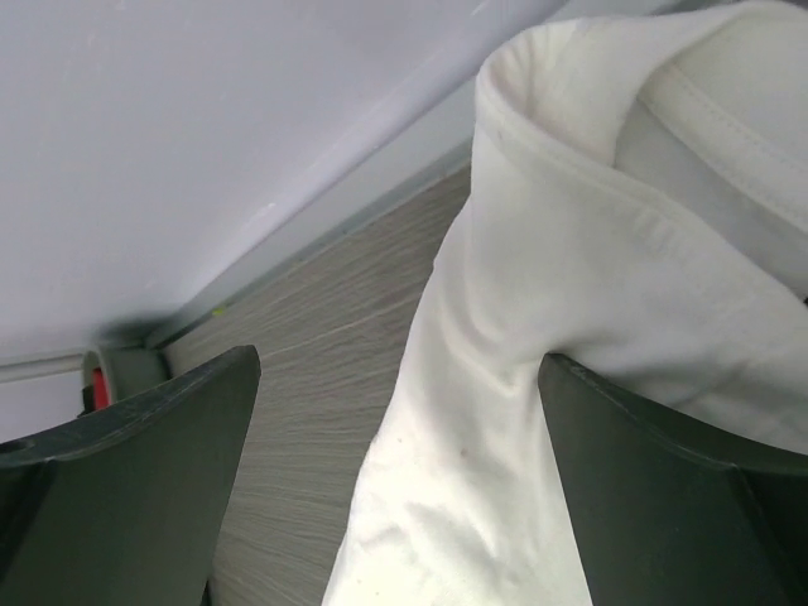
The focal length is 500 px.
Q: Give the horizontal offset in the image from the fingertips to the white cloth at (573, 253).
A: right 0.048 m
Q: Given the gripper's current pointing direction, how far ahead of the fingertips is the white cloth at (573, 253)?
A: about 0.014 m
